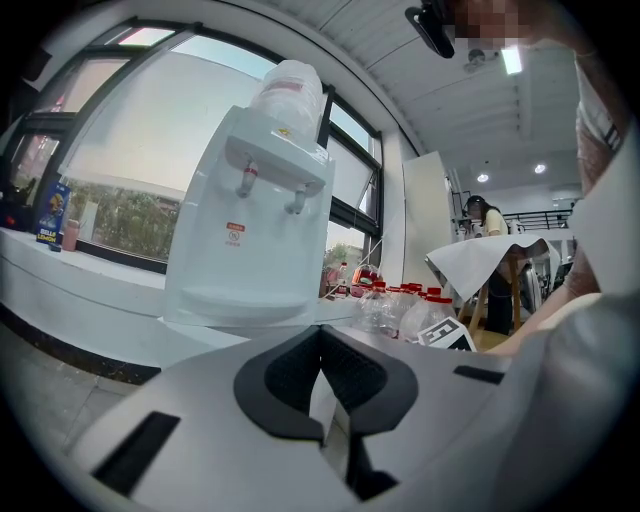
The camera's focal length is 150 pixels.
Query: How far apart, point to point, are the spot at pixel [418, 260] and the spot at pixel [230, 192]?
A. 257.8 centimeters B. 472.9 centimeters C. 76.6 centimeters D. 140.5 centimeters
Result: D
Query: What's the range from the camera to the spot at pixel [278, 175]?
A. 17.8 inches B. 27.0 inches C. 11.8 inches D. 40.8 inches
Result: C
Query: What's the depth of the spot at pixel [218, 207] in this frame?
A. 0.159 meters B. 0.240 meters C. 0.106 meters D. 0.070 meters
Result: B
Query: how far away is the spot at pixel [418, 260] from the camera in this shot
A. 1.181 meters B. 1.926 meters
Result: A
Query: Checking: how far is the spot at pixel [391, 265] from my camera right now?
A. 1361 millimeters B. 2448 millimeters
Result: A
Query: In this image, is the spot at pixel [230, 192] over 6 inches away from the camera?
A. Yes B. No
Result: A
